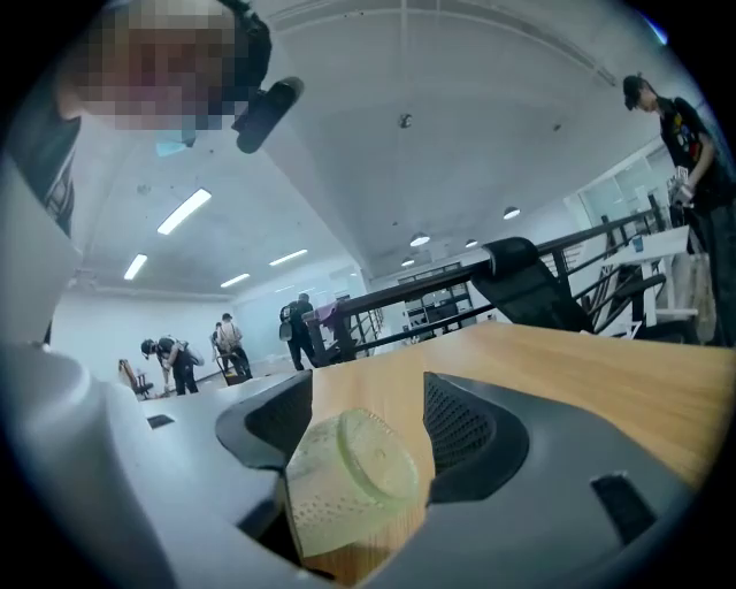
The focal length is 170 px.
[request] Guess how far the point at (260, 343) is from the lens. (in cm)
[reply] about 540.2 centimeters
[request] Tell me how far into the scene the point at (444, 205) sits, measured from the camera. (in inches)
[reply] about 178.0 inches
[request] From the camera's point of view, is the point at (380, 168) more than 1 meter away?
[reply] yes
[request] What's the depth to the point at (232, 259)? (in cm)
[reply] about 459.0 centimeters
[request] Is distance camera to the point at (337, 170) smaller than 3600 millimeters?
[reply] yes
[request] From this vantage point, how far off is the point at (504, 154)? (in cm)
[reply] about 264.0 centimeters
